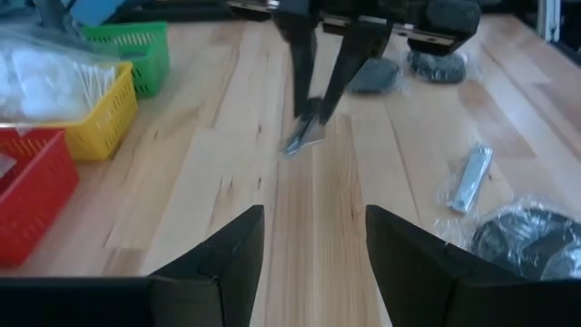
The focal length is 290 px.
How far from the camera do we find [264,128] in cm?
33.2

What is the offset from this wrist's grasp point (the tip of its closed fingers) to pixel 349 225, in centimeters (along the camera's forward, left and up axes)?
(13.2, -3.7, -3.0)

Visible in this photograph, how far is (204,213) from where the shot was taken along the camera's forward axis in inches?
10.04

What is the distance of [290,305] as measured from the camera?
0.658 ft

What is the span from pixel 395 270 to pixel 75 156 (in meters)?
0.330

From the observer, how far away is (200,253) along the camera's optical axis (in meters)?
0.067

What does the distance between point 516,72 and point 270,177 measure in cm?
37.2

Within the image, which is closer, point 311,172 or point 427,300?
point 427,300

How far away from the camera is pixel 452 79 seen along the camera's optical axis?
378mm

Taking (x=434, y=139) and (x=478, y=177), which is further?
(x=434, y=139)

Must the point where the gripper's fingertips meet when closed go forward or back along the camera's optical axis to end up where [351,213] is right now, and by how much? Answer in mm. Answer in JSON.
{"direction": "forward", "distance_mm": 140}

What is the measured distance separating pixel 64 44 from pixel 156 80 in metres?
0.102

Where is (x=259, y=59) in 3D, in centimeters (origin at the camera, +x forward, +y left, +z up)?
(44.6, 5.0, 16.2)

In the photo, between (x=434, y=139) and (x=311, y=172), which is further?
(x=434, y=139)

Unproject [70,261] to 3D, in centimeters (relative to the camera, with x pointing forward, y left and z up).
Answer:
(22.8, 17.4, -7.5)

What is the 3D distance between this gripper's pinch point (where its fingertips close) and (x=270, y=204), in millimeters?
154

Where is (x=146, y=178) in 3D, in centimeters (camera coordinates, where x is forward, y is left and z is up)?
(28.7, 14.3, -1.2)

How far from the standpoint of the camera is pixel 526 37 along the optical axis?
1.519 feet

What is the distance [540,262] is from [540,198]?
0.249 feet

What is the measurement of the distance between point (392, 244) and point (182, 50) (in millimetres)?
492

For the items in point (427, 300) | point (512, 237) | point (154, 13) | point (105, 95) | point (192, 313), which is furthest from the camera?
point (154, 13)

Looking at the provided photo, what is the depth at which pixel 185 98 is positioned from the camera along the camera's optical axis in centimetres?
38.1

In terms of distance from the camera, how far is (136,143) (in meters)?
0.323

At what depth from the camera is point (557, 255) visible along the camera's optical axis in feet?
0.672

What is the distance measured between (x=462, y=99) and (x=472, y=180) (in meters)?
0.139

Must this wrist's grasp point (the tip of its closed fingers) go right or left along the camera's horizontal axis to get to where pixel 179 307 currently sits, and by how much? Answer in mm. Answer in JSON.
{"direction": "left", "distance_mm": 25}

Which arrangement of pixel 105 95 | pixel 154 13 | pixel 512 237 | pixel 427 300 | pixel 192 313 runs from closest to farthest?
pixel 192 313 < pixel 427 300 < pixel 512 237 < pixel 105 95 < pixel 154 13
